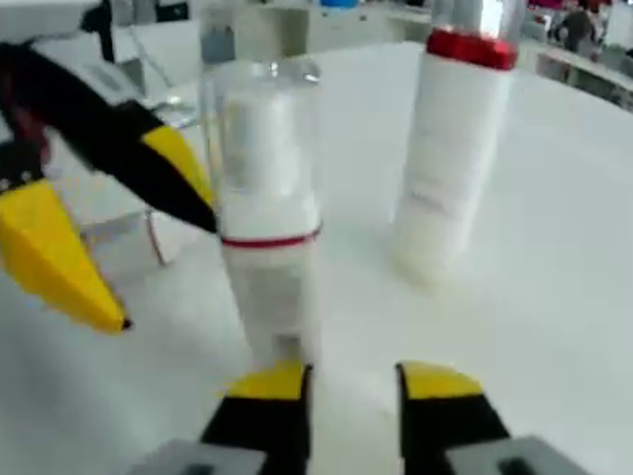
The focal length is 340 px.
(1) Which lies at a shorter distance from the camera: the spot at (96, 75) or the spot at (134, 386)?
Solution: I'd say the spot at (96, 75).
(2) How much more distant than the spot at (228, 353) is the spot at (202, 13)? No need to be exact.
Solution: Roughly 3082 millimetres.
(3) For the log: distance between the spot at (257, 176) and the spot at (253, 186)? No need to be exact.
Solution: Close to 3 millimetres.
(4) If I'm looking through this camera, how far away is the spot at (292, 257)? No need to be exact.
Solution: That's 98 millimetres.
(5) If I'm looking through this camera, how far away is the spot at (257, 176)? No need to be exact.
Solution: It's roughly 84 millimetres from the lens.
(6) What's the distance from my viewpoint to the spot at (253, 186)? No need to be exact.
Solution: The camera is 85 millimetres from the spot at (253, 186).
(7) Let me check the distance from the spot at (228, 353) to the spot at (202, 13). No need to be exact.
Solution: It comes to 4288 millimetres.
